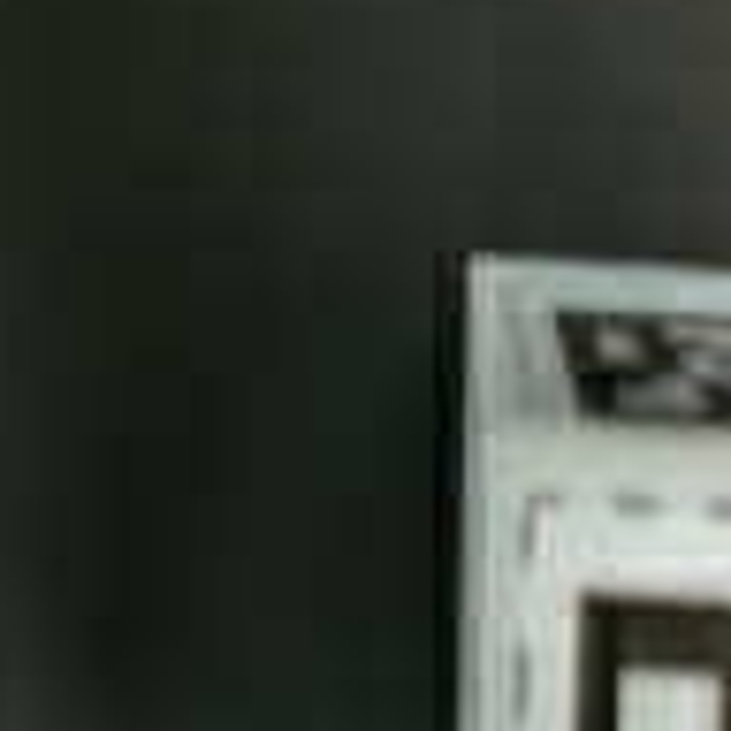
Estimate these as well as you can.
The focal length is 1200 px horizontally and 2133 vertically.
farther from camera: point (x=552, y=506) or point (x=239, y=277)? Reply in plain English. -> Of point (x=552, y=506) and point (x=239, y=277), the camera is farther from point (x=239, y=277).
Along the viewing direction, how far away is point (x=125, y=460)? Reply in plain English. -> In camera coordinates, point (x=125, y=460) has a depth of 3.6 inches.
What's the depth of point (x=369, y=422) in this frame? Reply in plain English. -> The camera's distance to point (x=369, y=422) comes out to 3.6 inches.
What depth does the camera see point (x=460, y=270) at? Reply in plain English. -> From the lens, point (x=460, y=270) is about 3.5 inches away.
what depth is point (x=437, y=186) at
Reply in plain English. -> Judging by eye, point (x=437, y=186) is 3.5 inches from the camera.
Between point (x=552, y=506) and point (x=125, y=460), what's the distance? Reply in plain English. -> Point (x=552, y=506) and point (x=125, y=460) are 1.7 inches apart.
